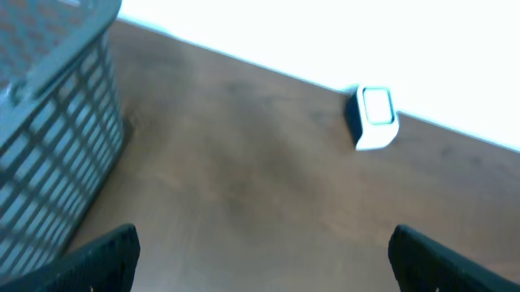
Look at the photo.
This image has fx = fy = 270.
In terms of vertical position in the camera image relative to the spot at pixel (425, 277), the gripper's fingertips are further up.
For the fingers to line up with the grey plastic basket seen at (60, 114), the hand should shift 0.188m left.
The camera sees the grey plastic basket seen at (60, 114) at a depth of 0.244m.
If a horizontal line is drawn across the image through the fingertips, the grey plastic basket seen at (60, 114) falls above it.
